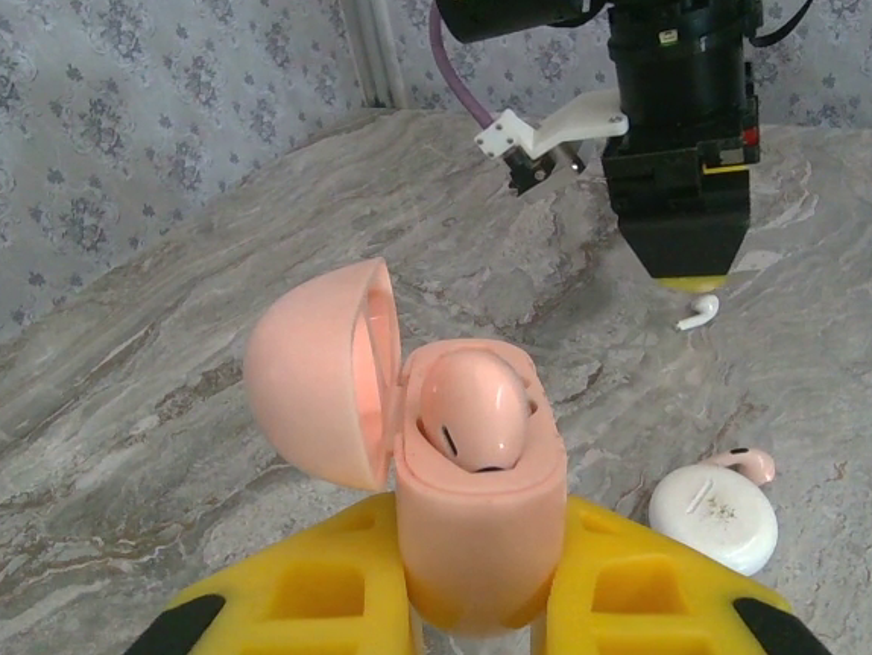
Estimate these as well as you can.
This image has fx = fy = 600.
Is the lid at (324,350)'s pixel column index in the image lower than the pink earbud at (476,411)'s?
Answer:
yes
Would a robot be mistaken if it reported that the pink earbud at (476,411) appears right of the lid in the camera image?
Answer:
no
